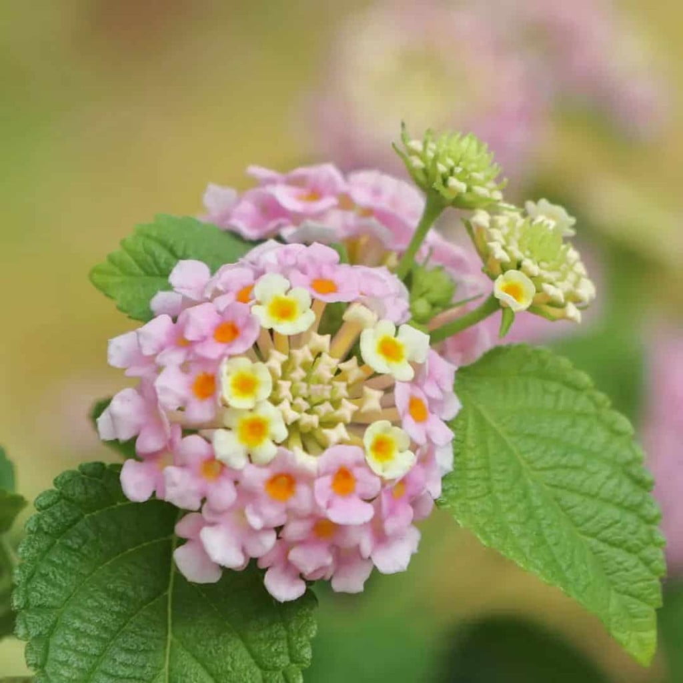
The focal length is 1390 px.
Compute the norm of the vector from the yellow lantana floret at <250, 435> to the pink lantana flower at <149, 471>. Give it in millimetres. Format: JSON
Answer: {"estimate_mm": 11}
Does the unopened green flower bud at <534, 257> have a width larger than 30 mm? Format: JSON
Answer: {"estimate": false}
Which is nearest the camera out of the yellow lantana floret at <250, 435> and the green stem at <420, 232>? Format: JSON
Answer: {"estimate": "yellow lantana floret"}
